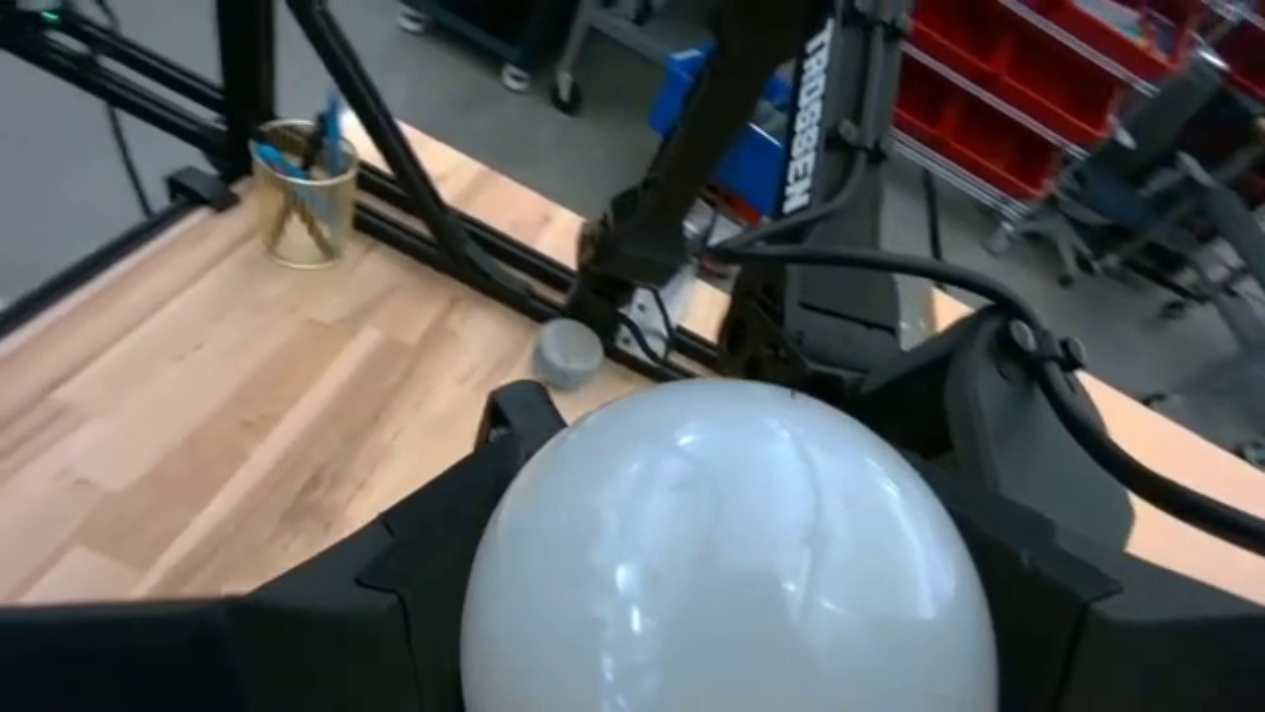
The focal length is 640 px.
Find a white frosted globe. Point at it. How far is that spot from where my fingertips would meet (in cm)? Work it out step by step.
Where the fingertips would meet: at (697, 467), depth ≈ 10.9 cm
White frosted globe: at (726, 570), depth ≈ 6.9 cm
Ahead = object depth - fingertip depth = 6.9 - 10.9 = -4.0 cm
Right of the fingertips ≈ -0.1 cm
Down from the fingertips ≈ 0.4 cm
Distance = sqrt(ahead^2 + right^2 + down^2) = sqrt((-4.0)^2 + (-0.1)^2 + 0.4^2) = 4.0 cm
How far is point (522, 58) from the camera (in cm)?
215.4
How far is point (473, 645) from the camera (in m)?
0.072
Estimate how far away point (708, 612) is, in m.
0.067
